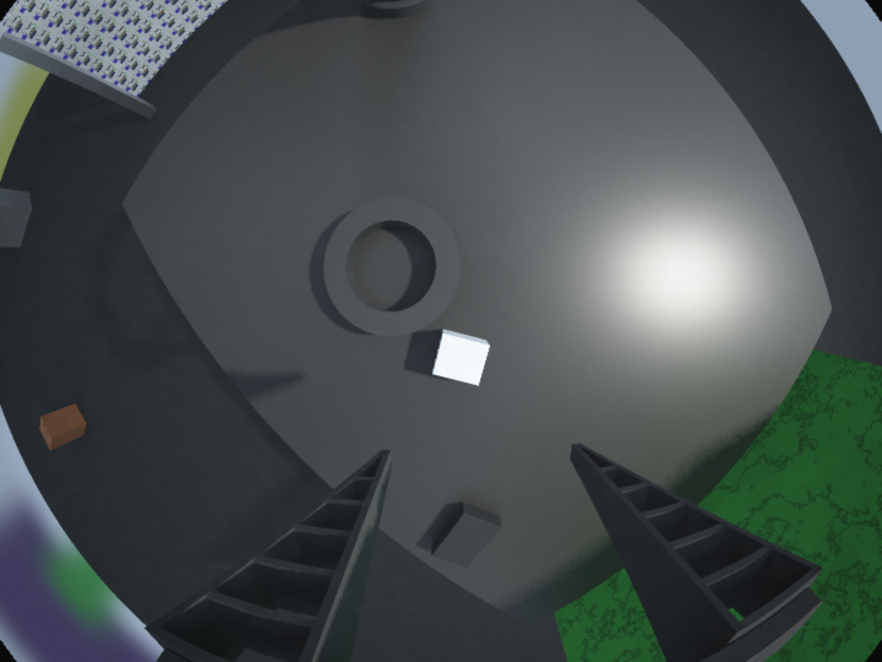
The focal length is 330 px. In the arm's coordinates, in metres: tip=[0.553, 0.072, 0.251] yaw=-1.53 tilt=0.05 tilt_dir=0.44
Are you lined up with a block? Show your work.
Block: pixel (461, 357)
Going straight down, the gripper lands at: (465, 362)
Offset right in the image ≈ -0.003 m
Offset up in the image ≈ 0.004 m
Image right, in the arm's axes = (cos(yaw), sin(yaw)) = (cos(-1.53), sin(-1.53)) = (0.041, -0.999)
Image up, in the arm's axes = (-sin(yaw), cos(yaw)) = (0.999, 0.041)
Move = offset right · image right + offset up · image up = -0.003 · (0.041, -0.999) + 0.004 · (0.999, 0.041) = (0.004, 0.003) m
Goal = tip + move = (0.553, 0.072) + (0.004, 0.003) = (0.557, 0.075) m
Distance to move = √(0.004² + 0.003²) = 0.005 m
Lined up (within 0.02 m)? 0.005 < 0.02, so yes
